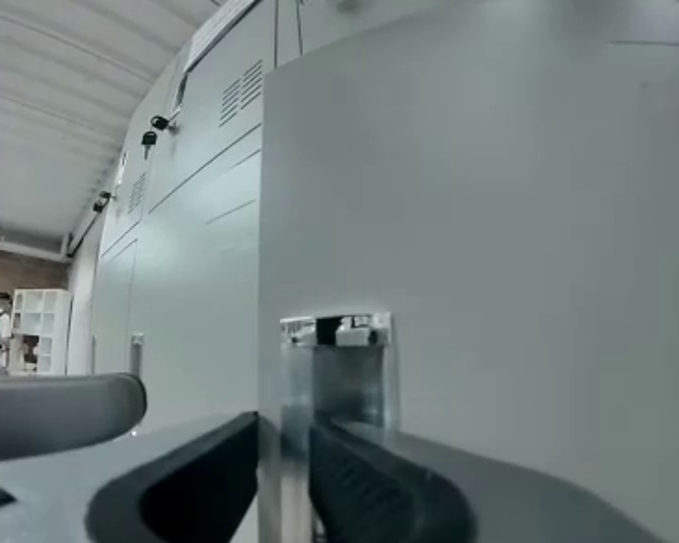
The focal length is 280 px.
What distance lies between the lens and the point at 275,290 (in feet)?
0.386

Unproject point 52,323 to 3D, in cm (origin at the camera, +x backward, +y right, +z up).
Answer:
(-251.4, -374.8, -67.9)

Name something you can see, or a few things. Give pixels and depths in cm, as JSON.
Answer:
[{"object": "latch plate", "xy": [334, 367], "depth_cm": 10.6}]

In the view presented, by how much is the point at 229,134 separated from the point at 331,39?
12.9cm

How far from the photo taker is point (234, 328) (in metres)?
0.188

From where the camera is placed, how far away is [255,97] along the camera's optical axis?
0.237m

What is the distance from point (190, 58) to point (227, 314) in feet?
1.641

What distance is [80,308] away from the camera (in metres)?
2.748

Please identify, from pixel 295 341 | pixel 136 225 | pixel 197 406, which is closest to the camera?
pixel 295 341

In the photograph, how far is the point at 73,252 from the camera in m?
3.126

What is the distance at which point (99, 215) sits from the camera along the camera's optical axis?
2.455 metres

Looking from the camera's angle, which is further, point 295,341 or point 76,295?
point 76,295

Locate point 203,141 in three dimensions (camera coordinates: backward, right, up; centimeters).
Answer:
(-28.0, -15.1, 15.1)

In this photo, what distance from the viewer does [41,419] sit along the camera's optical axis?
0.053 meters

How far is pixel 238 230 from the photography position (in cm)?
20.8

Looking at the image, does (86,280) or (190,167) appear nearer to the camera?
(190,167)

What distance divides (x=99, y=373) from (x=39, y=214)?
13.441 feet

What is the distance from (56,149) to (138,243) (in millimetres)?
2739
